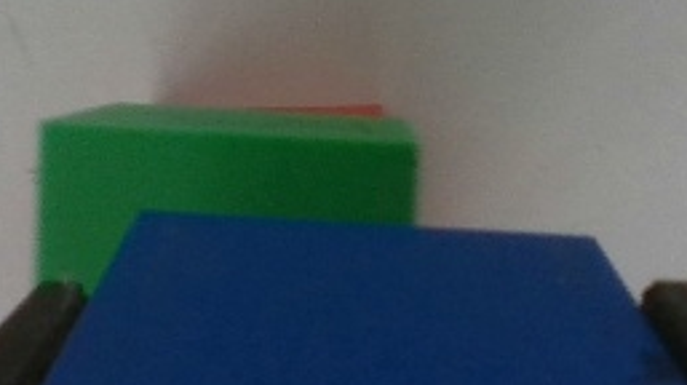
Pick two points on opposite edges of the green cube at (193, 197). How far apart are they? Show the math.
True size ≈ 5.6 cm
Edges: (41, 197), (413, 197)
Apparent size = 413 - 41 = 372 px
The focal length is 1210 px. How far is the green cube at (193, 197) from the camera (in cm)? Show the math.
Distance from the camera = focal length · true size / apparent size = 1210 · 5.6 / 372 = 18.2 cm
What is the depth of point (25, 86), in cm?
26.6
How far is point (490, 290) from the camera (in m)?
0.14
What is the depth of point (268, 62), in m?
0.27
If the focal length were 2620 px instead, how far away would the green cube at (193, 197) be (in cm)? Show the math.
Distance from the camera = focal length · true size / apparent size = 2620 · 5.6 / 372 = 39.4 cm
